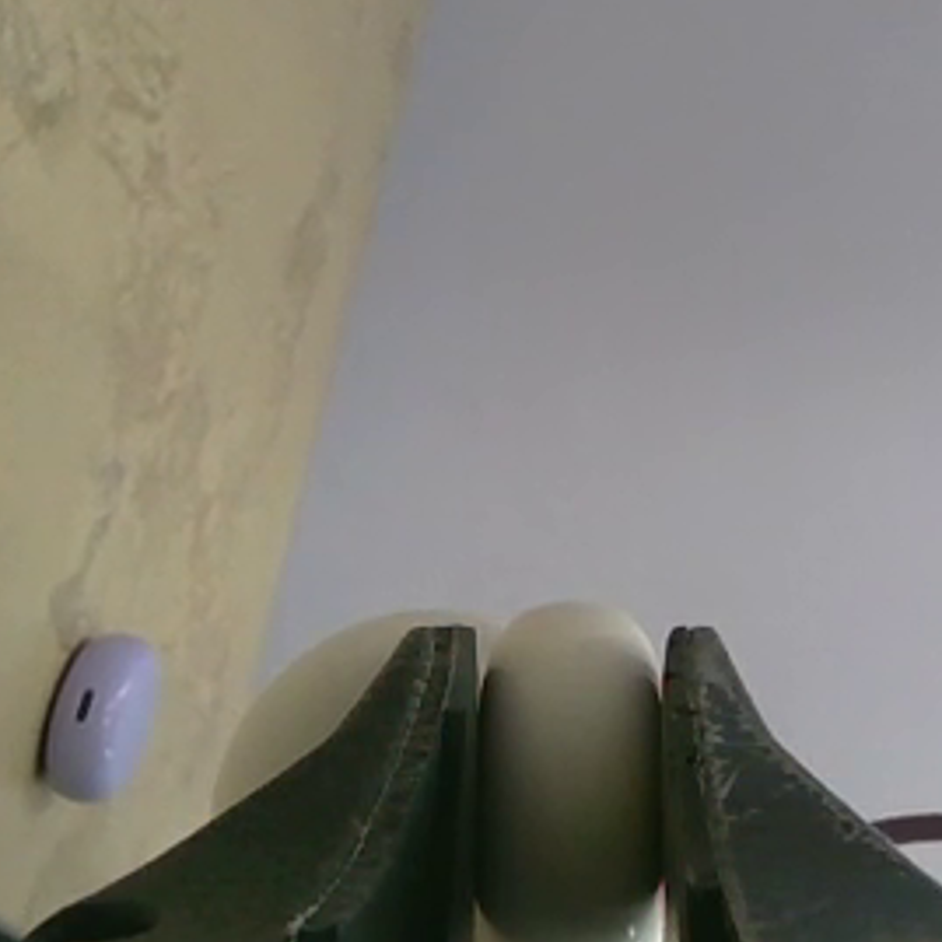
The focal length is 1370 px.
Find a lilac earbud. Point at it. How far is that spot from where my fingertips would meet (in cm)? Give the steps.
Where the fingertips would meet: pixel (572, 654), depth ~ 14.8 cm
Lilac earbud: pixel (106, 695), depth ~ 38.6 cm
Forward = object depth - fingertip depth = 38.6 - 14.8 = 23.8 cm
Right of the fingertips ~ -14.6 cm
Down from the fingertips ~ 5.2 cm
Straight-line distance = sqrt(forward**2 + right**2 + down**2) = sqrt(23.8**2 + (-14.6)**2 + 5.2**2) = 28.4 cm
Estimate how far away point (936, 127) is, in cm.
85.7
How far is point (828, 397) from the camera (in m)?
0.820
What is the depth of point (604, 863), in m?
0.134
